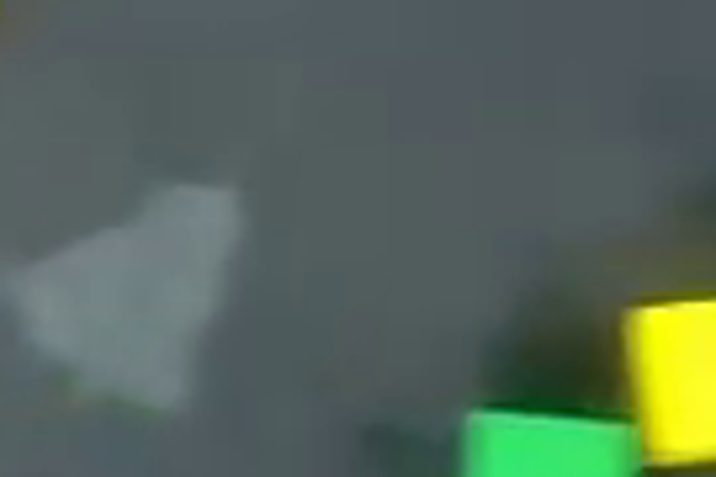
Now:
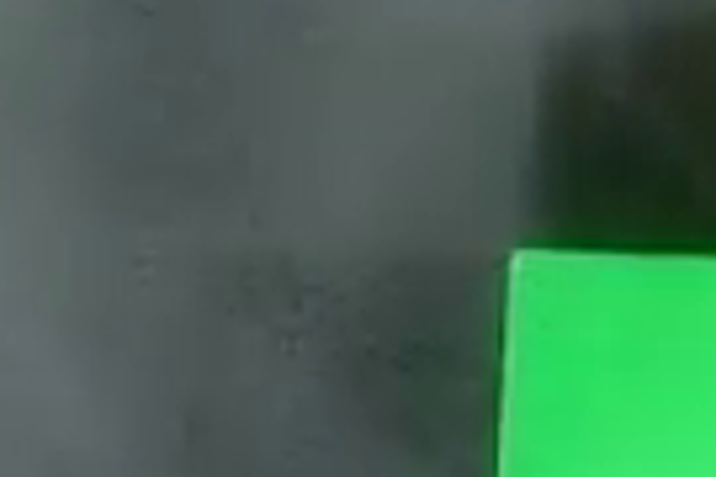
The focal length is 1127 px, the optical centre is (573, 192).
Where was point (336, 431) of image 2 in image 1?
out of view
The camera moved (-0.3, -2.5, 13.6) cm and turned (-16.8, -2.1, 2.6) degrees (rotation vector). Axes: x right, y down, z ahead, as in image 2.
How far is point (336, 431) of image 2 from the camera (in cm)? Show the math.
Match in image 1: out of view, so can't triangulate
Estimated depth ≈ 11.0 cm
